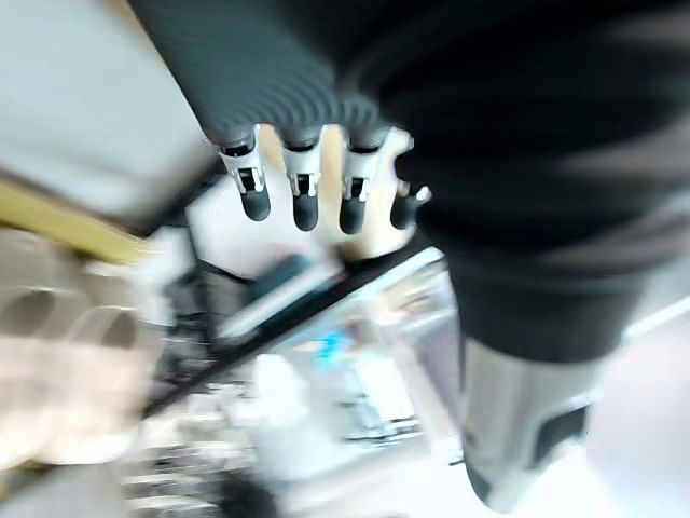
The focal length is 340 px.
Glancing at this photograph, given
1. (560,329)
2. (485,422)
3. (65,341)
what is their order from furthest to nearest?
1. (65,341)
2. (485,422)
3. (560,329)

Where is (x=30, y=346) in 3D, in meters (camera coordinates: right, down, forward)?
(-0.307, 0.065, 0.319)

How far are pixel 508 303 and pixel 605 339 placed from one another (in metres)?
0.019

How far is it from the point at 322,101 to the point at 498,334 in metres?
0.060

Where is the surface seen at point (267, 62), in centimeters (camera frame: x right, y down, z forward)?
(-1.6, -4.0, 6.2)

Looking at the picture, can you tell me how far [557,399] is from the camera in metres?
0.071

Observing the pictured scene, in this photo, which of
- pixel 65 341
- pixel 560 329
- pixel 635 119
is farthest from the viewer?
pixel 65 341

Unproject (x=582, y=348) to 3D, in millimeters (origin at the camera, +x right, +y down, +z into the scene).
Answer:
(44, 13, 64)

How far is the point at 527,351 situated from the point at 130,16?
1.265ft

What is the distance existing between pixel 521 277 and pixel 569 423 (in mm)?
40

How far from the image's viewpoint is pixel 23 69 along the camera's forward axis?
27.4 centimetres

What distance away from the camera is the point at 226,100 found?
0.077 m

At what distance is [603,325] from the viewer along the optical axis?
0.061 m

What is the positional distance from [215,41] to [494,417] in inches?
3.88

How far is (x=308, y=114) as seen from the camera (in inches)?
2.98

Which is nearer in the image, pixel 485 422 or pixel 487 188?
pixel 487 188

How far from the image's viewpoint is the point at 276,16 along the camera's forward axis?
0.051 m

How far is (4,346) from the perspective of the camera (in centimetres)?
30.2

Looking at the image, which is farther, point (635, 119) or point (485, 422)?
point (485, 422)

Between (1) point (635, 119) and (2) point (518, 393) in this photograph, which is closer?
(1) point (635, 119)

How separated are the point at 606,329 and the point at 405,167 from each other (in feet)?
0.155

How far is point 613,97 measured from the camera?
0.041m

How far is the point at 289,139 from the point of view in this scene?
0.373 feet
